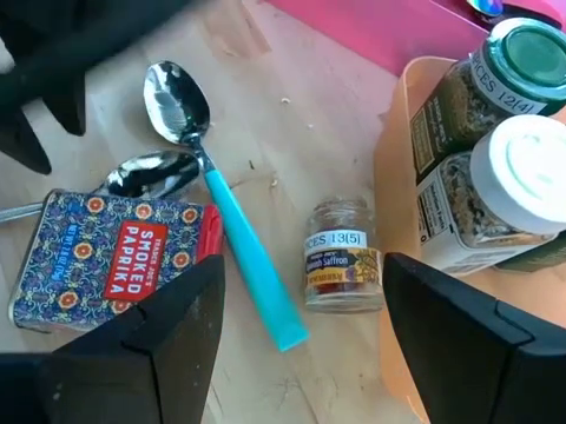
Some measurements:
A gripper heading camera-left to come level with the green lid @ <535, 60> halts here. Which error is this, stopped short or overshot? overshot
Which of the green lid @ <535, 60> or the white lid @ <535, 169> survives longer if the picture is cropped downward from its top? the white lid
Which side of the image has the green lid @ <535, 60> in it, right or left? right
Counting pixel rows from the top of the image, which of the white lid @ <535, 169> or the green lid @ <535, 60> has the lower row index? the green lid
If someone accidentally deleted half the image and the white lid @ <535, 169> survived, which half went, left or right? left
